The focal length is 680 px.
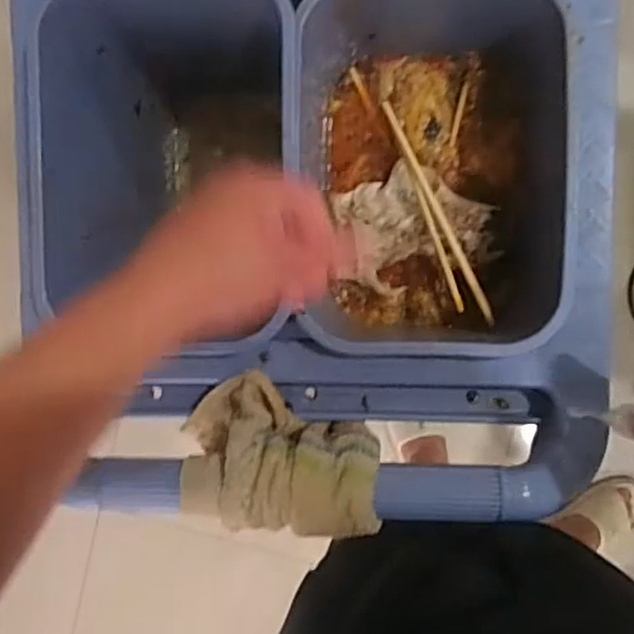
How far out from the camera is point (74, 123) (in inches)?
22.46

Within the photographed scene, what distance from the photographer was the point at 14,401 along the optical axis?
293 mm

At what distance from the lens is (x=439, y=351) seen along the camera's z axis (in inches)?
20.62

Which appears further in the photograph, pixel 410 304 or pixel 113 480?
pixel 410 304

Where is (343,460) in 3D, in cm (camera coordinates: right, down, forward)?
(2.0, 10.0, 47.2)

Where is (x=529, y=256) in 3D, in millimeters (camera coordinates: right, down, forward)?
(200, -57, 620)

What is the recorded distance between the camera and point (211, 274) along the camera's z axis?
0.342 metres

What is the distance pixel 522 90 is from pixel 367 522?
1.284 ft

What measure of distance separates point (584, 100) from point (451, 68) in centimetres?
15.5

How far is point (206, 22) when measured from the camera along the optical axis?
2.145 feet

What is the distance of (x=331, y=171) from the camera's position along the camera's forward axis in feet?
2.074

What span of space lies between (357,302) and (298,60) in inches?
9.35

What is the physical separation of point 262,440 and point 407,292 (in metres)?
0.222

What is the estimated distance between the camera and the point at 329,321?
0.656 metres

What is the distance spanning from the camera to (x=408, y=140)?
24.58 inches

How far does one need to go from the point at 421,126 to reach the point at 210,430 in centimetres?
33.4

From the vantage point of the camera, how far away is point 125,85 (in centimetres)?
65.0

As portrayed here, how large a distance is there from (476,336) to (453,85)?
229 mm

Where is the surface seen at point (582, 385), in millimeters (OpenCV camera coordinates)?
(204, 52, 506)
